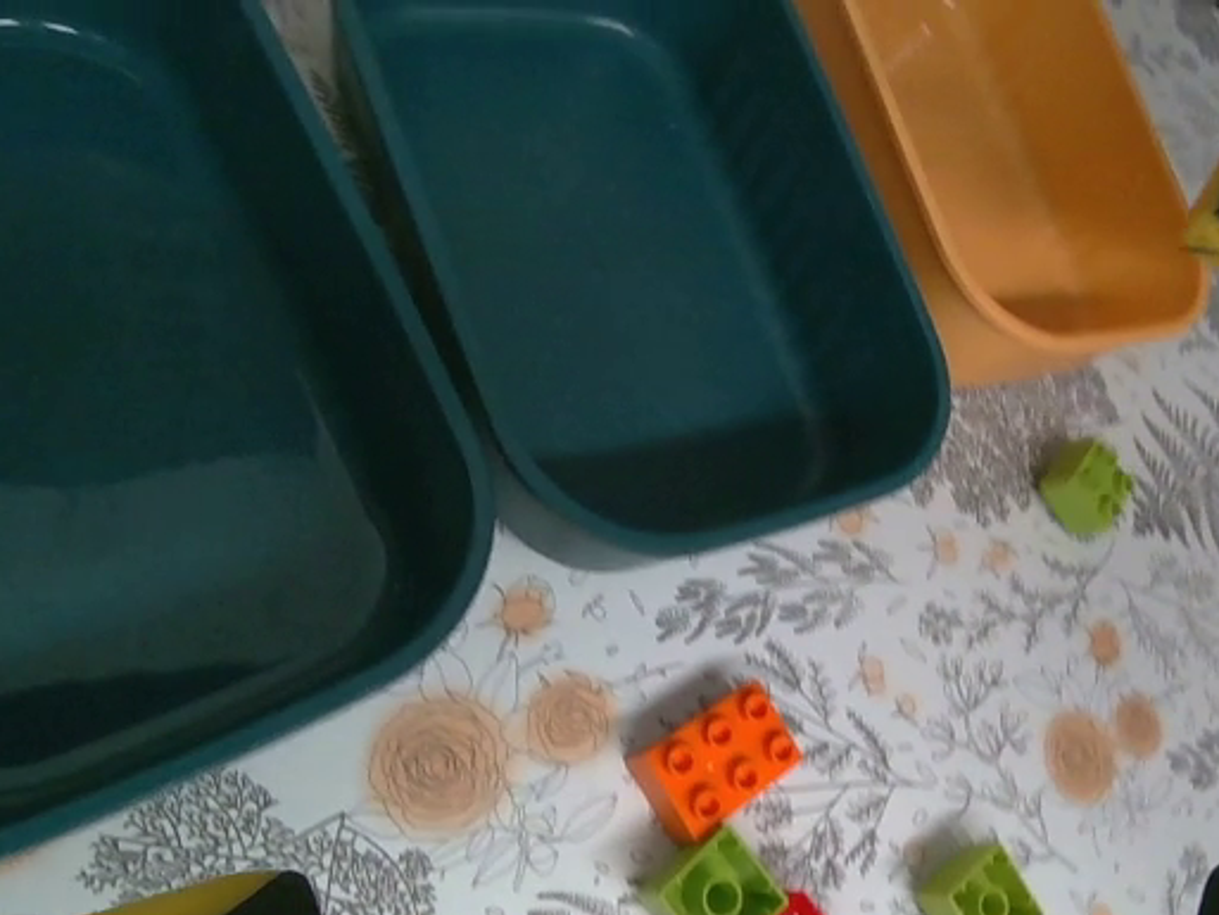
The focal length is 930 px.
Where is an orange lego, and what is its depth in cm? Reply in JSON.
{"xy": [735, 749], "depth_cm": 29.8}
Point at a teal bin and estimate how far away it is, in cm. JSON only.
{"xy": [633, 219], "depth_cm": 35.7}
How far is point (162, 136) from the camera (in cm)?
28.2
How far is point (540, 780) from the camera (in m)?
0.287
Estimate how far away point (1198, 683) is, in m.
0.437
